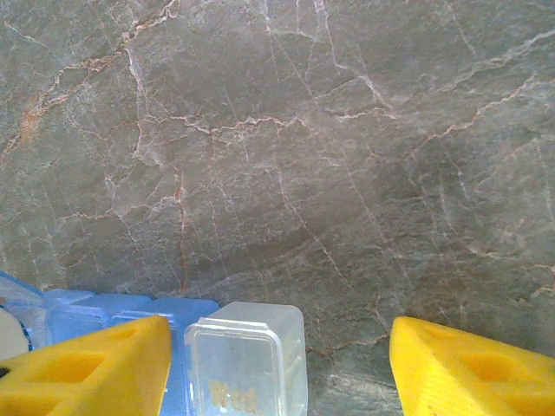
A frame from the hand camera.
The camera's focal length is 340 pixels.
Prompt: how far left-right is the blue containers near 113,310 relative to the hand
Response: 0.054 metres to the left

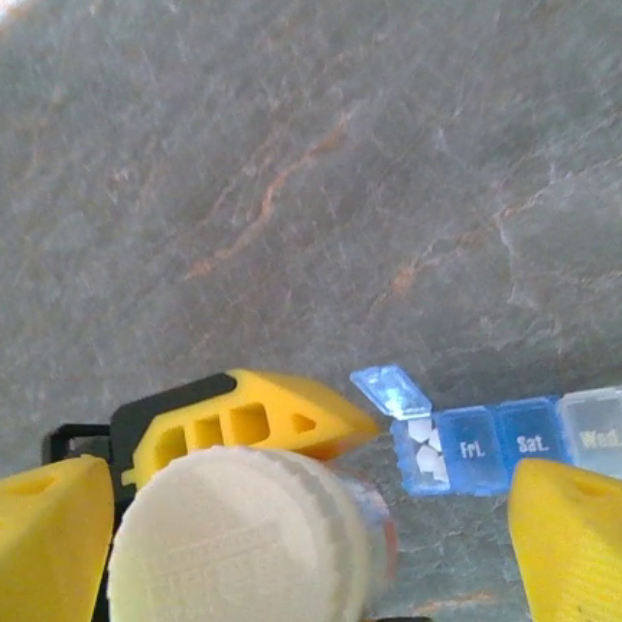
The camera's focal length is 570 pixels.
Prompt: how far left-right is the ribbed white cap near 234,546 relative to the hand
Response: 0.013 metres to the left

